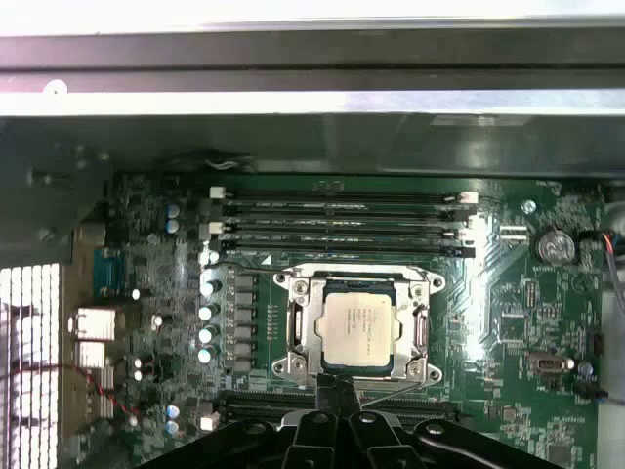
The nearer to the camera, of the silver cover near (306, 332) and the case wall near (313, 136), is the case wall.
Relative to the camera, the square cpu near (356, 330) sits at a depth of 23 centimeters.
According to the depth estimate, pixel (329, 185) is 23 centimeters from the camera.
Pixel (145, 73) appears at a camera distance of 9 centimeters.
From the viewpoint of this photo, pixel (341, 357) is 23 centimeters away.
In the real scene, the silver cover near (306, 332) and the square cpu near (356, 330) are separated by 3 centimeters, point to point.
